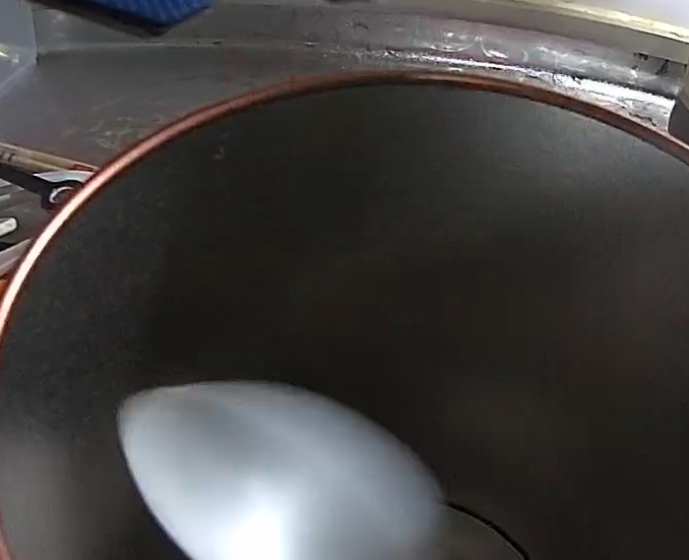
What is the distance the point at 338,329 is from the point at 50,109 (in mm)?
328

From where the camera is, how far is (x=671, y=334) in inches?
3.79

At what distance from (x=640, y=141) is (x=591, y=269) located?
0.024m

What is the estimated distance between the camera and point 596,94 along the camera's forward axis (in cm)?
36.8

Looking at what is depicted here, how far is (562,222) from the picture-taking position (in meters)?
0.102

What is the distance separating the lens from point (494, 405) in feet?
0.409

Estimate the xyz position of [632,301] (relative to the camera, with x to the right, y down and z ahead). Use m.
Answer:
(0.050, 0.003, 0.100)

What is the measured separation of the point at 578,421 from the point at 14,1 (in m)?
0.435

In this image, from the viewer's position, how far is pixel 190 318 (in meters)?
0.099

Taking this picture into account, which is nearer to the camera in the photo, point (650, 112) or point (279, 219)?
point (279, 219)

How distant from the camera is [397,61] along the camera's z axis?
0.388m

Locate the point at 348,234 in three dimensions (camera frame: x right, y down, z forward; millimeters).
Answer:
(1, -8, 106)

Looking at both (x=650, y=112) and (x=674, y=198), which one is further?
(x=650, y=112)

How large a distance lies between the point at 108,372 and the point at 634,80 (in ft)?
1.281

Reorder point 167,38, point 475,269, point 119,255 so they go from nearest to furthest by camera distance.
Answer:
point 119,255 < point 475,269 < point 167,38

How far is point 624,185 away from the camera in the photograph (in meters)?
0.095

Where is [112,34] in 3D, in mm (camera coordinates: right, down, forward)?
(-172, -180, 410)

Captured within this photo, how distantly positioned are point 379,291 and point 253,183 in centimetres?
3.2

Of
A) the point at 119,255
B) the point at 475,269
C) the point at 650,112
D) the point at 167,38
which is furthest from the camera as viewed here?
the point at 167,38

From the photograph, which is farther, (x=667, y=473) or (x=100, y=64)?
(x=100, y=64)

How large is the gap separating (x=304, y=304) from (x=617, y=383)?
5.9cm

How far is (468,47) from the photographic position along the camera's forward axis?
1.243ft

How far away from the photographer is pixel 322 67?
1.253ft
